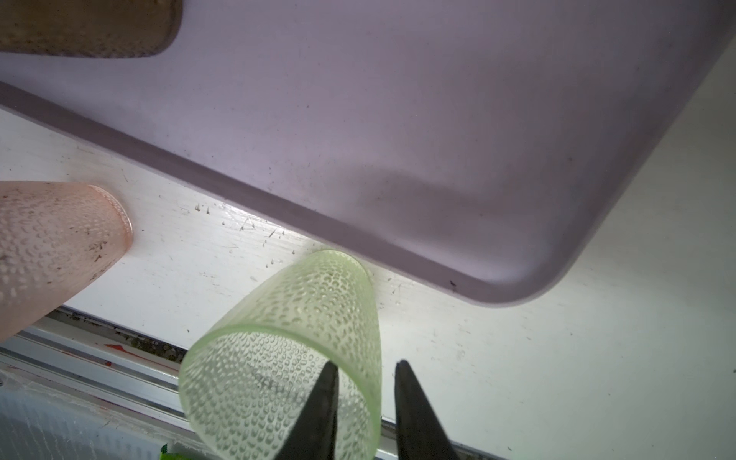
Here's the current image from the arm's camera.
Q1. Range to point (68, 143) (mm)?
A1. around 153 mm

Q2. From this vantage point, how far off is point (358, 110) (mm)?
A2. around 120 mm

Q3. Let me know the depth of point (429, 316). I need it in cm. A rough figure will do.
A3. around 16 cm

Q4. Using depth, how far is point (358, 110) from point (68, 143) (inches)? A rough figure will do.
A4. around 7 in

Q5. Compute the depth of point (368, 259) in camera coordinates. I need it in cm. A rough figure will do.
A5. around 13 cm

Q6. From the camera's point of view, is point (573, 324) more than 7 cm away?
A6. yep

